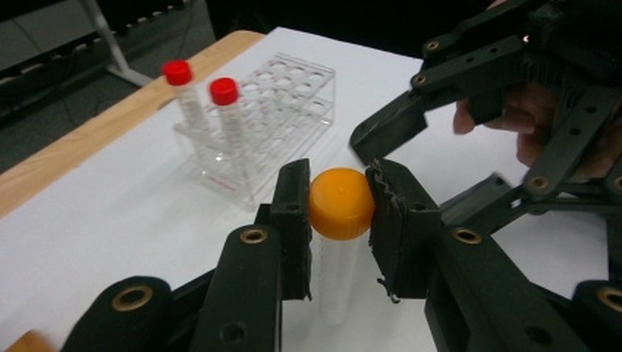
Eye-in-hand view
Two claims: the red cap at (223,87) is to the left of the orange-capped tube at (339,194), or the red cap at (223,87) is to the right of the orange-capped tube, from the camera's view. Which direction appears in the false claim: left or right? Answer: Right.
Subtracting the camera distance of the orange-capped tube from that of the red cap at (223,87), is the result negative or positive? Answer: Positive.
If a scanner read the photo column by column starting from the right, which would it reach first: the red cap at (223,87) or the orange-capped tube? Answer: The orange-capped tube.
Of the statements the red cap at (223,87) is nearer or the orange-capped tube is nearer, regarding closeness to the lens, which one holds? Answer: The orange-capped tube is nearer.
